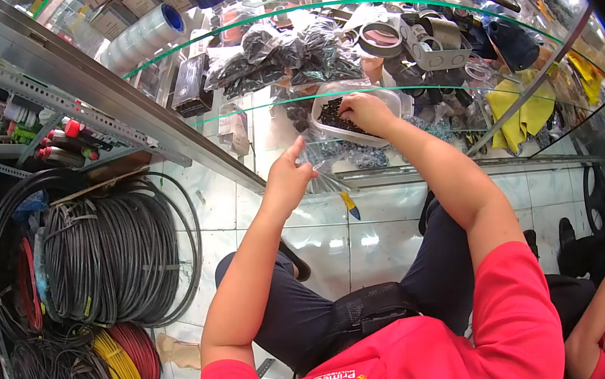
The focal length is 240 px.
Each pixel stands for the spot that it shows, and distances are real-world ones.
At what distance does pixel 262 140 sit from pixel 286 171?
1.511 ft

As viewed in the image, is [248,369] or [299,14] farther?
[299,14]

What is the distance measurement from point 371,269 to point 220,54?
738mm

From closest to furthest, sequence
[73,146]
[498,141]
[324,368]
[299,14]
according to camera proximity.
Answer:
[324,368] → [299,14] → [498,141] → [73,146]

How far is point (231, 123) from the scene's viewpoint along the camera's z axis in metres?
0.50

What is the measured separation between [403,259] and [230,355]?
0.66 meters

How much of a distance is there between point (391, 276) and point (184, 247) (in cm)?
81.7

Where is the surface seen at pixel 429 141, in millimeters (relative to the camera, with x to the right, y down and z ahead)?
(193, -74, 322)

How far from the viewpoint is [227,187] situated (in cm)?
92.8

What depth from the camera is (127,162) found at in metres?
0.97

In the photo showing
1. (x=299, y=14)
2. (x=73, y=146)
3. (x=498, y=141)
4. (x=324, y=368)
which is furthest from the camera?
(x=73, y=146)

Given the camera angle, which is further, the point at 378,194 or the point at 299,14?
the point at 378,194

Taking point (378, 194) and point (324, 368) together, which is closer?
point (324, 368)

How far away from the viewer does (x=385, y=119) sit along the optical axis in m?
0.39

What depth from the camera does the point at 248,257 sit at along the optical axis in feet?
0.97

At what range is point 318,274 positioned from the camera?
2.539ft

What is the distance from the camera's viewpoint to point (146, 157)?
3.387 feet

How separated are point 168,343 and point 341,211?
38.03 inches

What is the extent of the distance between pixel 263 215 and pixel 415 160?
24.0 cm

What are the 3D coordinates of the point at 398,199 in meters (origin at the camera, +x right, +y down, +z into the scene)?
(0.330, 0.030, 0.779)

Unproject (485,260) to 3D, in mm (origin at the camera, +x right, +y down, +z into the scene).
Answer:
(197, 69, 190)

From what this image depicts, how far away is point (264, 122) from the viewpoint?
75.4 centimetres

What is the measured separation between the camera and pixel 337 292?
2.490 feet
